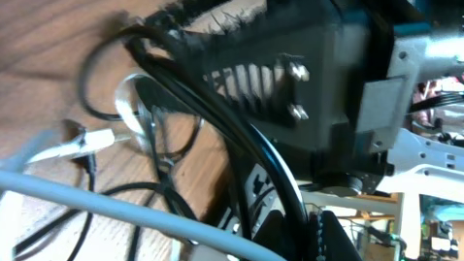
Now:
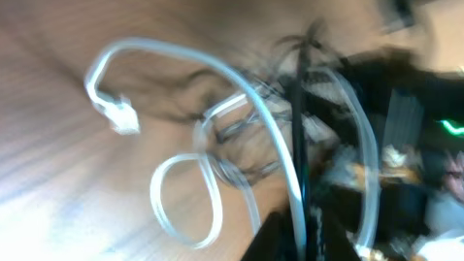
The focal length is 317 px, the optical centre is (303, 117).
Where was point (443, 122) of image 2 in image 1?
moved
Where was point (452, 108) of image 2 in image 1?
moved
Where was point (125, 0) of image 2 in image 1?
out of view
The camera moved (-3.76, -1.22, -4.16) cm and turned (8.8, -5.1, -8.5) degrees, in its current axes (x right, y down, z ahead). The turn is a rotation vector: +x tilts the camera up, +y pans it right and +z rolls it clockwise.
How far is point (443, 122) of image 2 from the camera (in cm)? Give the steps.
Match in image 1: it moved, so can't triangulate
Depth by eye ≈ 20.5 cm
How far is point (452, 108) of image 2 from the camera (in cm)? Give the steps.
Match in image 1: it moved, so can't triangulate
Depth by eye ≈ 20.3 cm
